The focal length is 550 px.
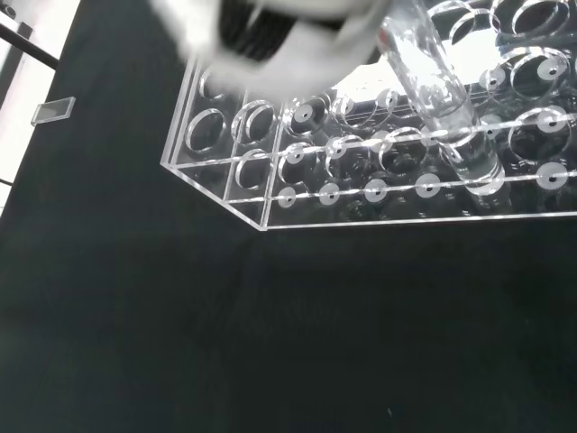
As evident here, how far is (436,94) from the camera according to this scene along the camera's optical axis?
180mm

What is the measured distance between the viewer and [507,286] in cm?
20.9

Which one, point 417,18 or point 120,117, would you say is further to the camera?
point 120,117

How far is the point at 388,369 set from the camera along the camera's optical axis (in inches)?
8.67

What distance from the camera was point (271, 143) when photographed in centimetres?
24.5

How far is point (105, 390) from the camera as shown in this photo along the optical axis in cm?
29.2

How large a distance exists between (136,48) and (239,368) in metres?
0.263

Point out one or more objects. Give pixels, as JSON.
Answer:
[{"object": "faint clear test tube", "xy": [435, 87]}]

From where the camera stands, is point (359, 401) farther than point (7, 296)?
No

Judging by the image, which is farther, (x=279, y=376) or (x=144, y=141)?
(x=144, y=141)

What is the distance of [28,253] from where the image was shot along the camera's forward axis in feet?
1.235

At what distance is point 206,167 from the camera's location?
238 millimetres

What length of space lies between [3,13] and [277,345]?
100.67 inches

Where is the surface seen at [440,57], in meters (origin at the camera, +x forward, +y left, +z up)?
(0.173, -0.046, 0.050)

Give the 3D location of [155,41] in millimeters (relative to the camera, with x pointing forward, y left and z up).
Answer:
(399, 98, 127)

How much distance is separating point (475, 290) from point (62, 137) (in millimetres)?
324

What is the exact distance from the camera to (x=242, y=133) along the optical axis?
0.242 meters

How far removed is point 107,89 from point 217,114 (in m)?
0.202
